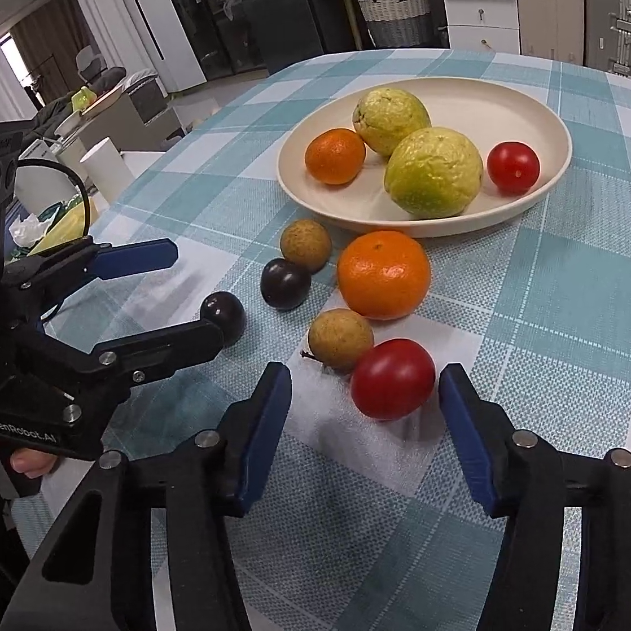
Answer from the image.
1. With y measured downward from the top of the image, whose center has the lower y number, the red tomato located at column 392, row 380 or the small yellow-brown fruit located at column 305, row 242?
the small yellow-brown fruit
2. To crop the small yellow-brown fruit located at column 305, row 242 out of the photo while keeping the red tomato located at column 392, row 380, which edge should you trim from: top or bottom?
top
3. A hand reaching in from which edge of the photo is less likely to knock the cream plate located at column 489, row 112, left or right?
left
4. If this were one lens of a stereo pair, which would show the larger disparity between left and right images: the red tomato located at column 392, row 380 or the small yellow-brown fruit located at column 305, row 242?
the red tomato
